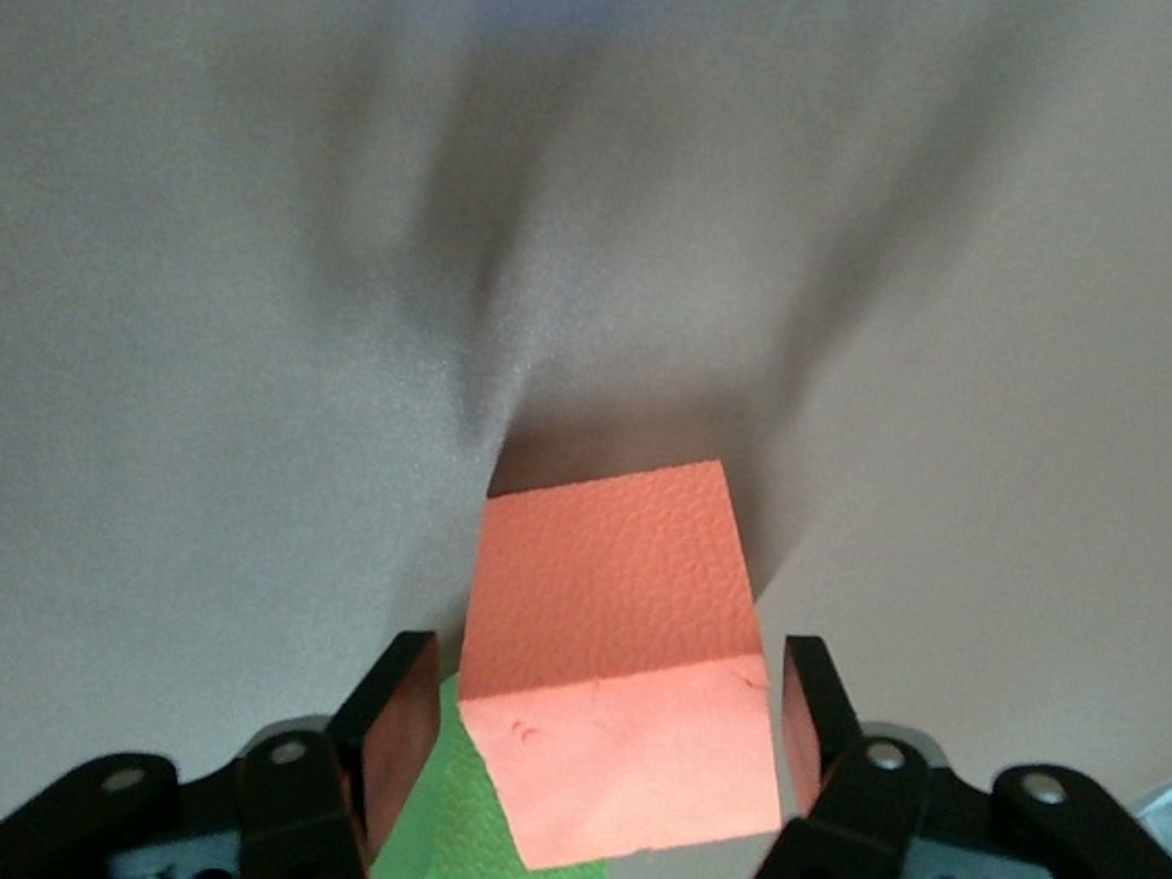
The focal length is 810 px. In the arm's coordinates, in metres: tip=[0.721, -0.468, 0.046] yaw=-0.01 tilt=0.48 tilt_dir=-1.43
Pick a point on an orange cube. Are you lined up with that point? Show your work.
Orange cube: pixel (621, 683)
Spot straight below the gripper: (611, 692)
Gap right in the picture ~ 0.002 m
Gap up in the picture ~ 0.019 m
Picture right, in the arm's axes = (cos(yaw), sin(yaw)) = (cos(-0.01), sin(-0.01)) = (1.000, -0.010)
Picture up, in the arm's axes = (-sin(yaw), cos(yaw)) = (0.010, 1.000)
Move = gap right * picture right + gap up * picture up = 0.002 * (1.000, -0.010) + 0.019 * (0.010, 1.000) = (0.002, 0.019) m
Goal = tip + move = (0.721, -0.468) + (0.002, 0.019) = (0.723, -0.449) m
Distance to move = sqrt(0.002**2 + 0.019**2) = 0.019 m
Lined up (within 0.02 m)? 0.019 < 0.02, so yes
